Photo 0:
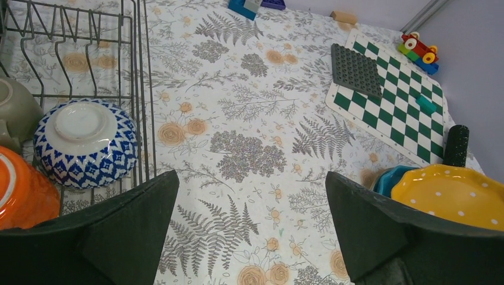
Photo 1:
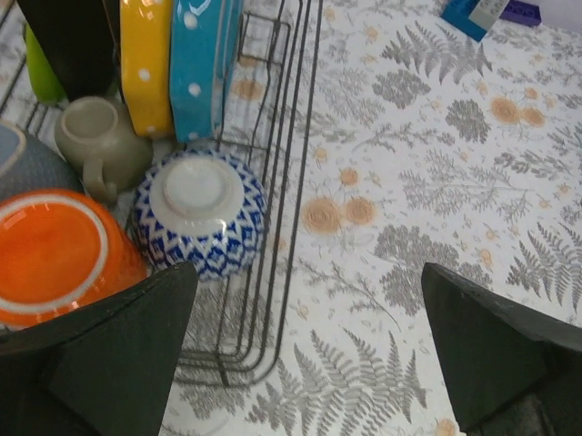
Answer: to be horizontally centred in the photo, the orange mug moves right.
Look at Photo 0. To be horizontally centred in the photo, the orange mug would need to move right.
